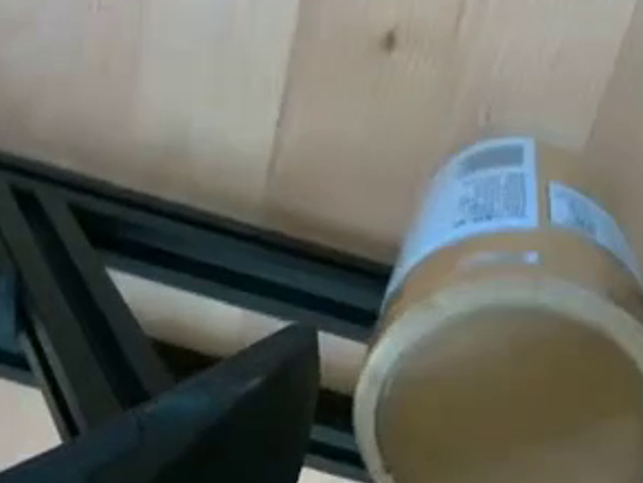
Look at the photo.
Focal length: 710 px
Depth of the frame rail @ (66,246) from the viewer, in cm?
approx. 20.6 centimeters

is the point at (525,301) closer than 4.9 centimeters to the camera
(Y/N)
N

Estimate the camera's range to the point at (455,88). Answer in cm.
approx. 21.1 centimeters

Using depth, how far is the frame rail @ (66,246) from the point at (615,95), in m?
approx. 0.161 meters

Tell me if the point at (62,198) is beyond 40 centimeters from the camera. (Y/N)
N

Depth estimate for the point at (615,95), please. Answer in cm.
approx. 20.0 centimeters

